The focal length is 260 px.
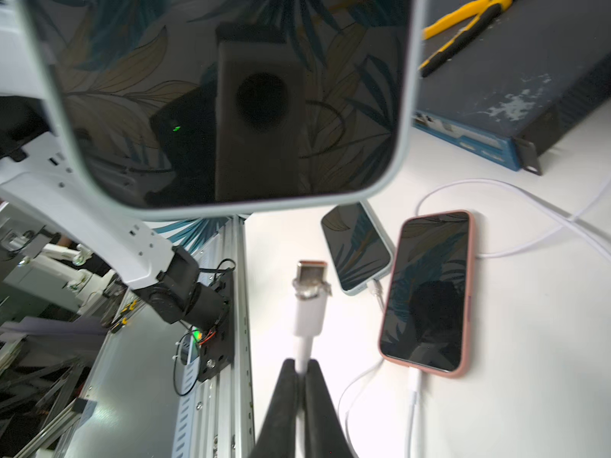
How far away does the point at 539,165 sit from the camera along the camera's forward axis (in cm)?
24.6

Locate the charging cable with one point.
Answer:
[307,317]

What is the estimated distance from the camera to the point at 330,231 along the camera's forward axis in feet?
1.282

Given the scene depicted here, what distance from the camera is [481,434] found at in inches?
7.15

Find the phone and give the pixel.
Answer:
(216, 100)

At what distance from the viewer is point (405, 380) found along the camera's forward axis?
229 millimetres

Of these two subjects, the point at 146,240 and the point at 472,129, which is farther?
the point at 146,240

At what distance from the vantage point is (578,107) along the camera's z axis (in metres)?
0.244

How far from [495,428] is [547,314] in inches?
3.35

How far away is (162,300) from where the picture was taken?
0.365m

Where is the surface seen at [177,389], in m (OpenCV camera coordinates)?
(-0.213, 0.247, 0.424)

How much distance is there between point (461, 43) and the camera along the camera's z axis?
1.194ft

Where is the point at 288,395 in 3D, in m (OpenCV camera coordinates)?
(-0.005, 0.044, 0.074)

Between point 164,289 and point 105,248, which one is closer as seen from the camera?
point 105,248

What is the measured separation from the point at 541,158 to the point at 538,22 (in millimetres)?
161

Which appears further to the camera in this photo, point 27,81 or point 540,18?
point 540,18

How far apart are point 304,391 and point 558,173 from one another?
0.995 feet

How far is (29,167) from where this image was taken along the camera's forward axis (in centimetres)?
24.4
